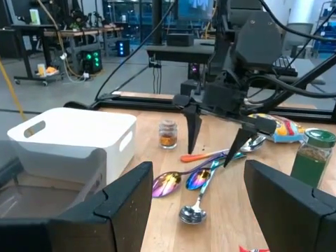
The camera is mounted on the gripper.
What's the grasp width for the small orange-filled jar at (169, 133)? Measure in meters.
0.038

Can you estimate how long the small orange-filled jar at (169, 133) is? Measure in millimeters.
62

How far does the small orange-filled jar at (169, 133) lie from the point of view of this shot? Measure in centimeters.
49.2

